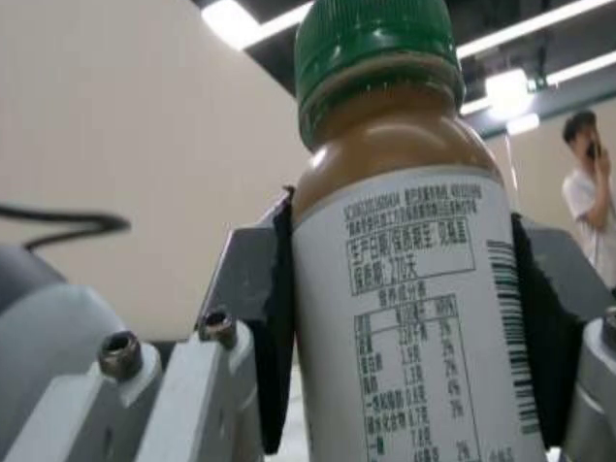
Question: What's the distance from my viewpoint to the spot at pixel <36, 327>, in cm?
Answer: 27.0 cm

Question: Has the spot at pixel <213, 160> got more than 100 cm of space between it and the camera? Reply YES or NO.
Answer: YES

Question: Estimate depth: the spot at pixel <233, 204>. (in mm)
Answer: 2316 mm

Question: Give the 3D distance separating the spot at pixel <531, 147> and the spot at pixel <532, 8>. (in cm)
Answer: 220.1 cm

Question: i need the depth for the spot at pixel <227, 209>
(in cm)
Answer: 225.9 cm

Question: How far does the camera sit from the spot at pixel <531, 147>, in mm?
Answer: 3678 mm

